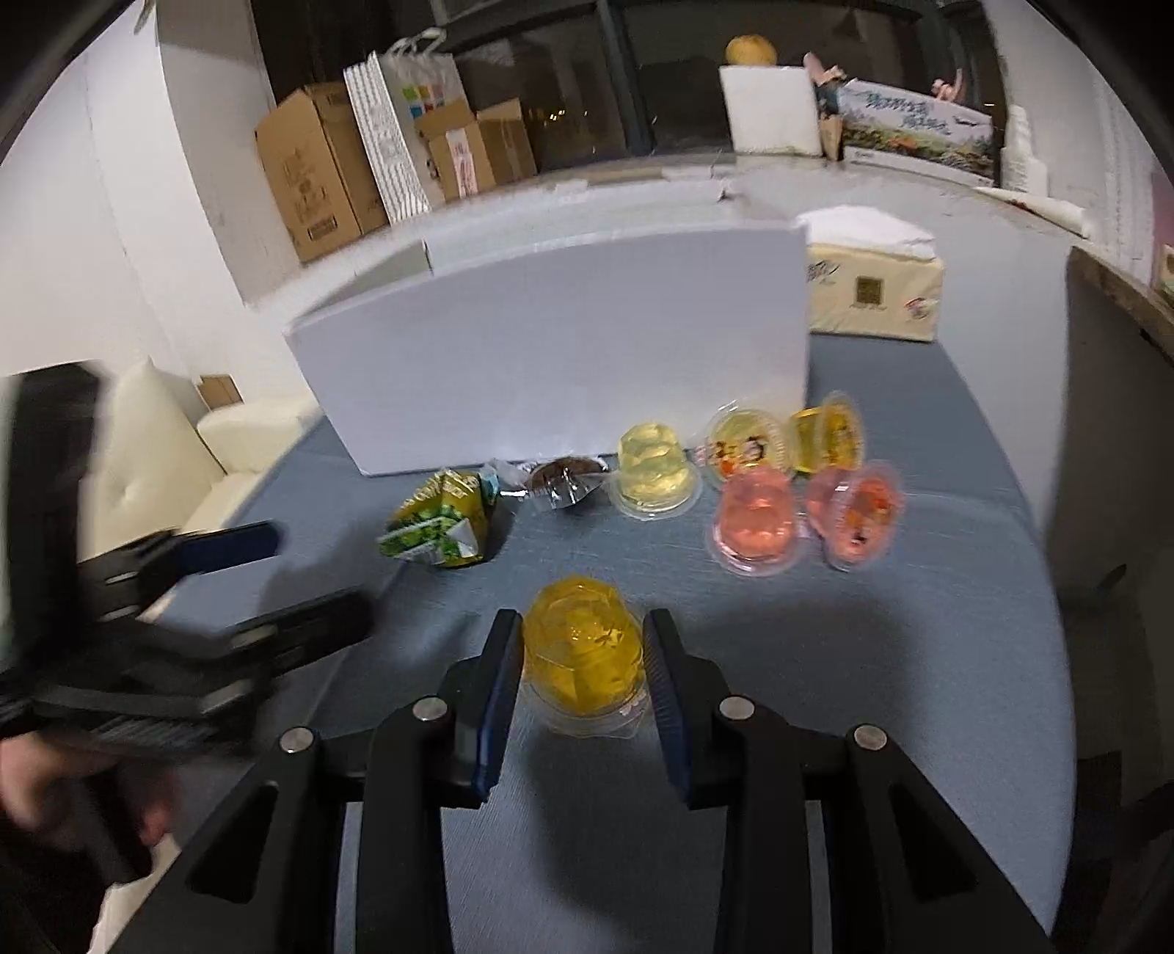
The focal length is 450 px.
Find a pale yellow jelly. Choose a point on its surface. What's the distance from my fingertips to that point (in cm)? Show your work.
Where the fingertips would meet: at (582, 631), depth ≈ 12.9 cm
Pale yellow jelly: at (654, 474), depth ≈ 20.6 cm
Ahead = object depth - fingertip depth = 20.6 - 12.9 = 7.7 cm
Right of the fingertips ≈ 3.3 cm
Down from the fingertips ≈ -5.2 cm
Total distance = √(ahead² + right² + down²) = √(7.7² + 3.3² + (-5.2)²) = 9.9 cm
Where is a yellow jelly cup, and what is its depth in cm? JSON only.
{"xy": [584, 661], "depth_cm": 10.8}
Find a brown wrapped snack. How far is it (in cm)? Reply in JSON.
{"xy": [562, 478], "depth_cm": 19.2}
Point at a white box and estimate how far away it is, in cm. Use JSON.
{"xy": [558, 346], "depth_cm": 20.3}
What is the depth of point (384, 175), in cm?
66.3
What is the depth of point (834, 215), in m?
0.24
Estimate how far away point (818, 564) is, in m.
0.17
